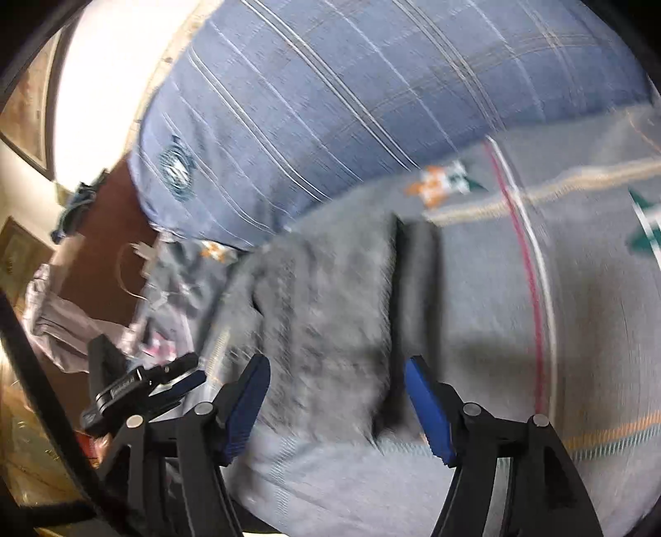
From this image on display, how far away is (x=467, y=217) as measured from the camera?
0.217m

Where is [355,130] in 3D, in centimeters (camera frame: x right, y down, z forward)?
(3.1, -22.8, 31.9)

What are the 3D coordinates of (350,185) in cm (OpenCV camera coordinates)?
(2.7, -16.6, 39.0)

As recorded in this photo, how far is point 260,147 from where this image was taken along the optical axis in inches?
14.74

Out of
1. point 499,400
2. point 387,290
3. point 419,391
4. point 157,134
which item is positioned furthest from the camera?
point 157,134

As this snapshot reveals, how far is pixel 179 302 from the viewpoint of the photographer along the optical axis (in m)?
0.492

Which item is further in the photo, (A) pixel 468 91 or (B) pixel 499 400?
(A) pixel 468 91

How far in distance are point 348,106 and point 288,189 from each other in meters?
0.183

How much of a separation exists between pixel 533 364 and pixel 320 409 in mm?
163

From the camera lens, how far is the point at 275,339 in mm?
237

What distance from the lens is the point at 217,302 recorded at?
51.0cm

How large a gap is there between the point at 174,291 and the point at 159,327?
0.093 metres

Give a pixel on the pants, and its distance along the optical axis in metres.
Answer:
(322,314), 0.216 metres

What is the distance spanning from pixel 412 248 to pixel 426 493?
0.198 m

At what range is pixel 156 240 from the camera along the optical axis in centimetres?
64.1

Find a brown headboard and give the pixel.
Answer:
(108, 256)

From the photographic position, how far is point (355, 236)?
0.760 feet

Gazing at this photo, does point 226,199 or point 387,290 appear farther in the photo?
point 226,199

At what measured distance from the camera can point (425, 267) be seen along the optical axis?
20.1 centimetres
